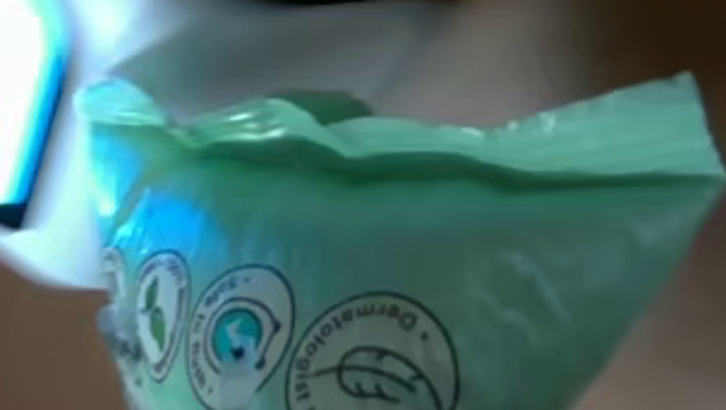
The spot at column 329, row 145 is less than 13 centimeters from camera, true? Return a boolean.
True
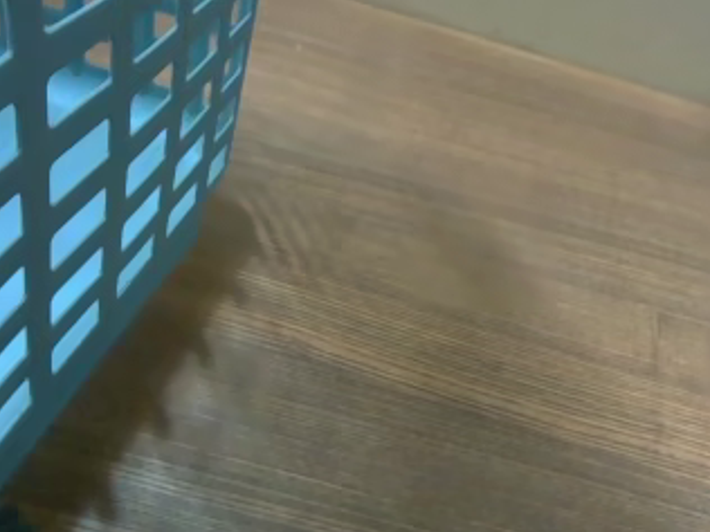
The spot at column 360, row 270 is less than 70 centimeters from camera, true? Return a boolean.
True
